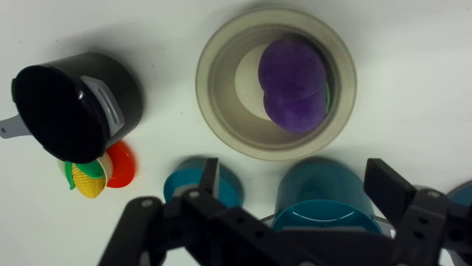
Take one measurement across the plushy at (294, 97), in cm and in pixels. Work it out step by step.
True size ≈ 8.4 cm
Endpoints: (287, 39), (299, 132)
Apparent size = √((299 - 287)² + (132 - 39)²) = 94 px
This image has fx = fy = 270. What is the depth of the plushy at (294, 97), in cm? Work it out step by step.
Distance from the camera = focal length · true size / apparent size = 270 · 8.4 / 94 = 24.1 cm
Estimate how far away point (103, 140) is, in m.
0.284
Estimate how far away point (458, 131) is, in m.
0.280
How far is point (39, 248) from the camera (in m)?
0.600
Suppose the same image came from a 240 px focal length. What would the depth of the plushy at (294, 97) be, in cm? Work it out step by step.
Distance from the camera = focal length · true size / apparent size = 240 · 8.4 / 94 = 21.4 cm
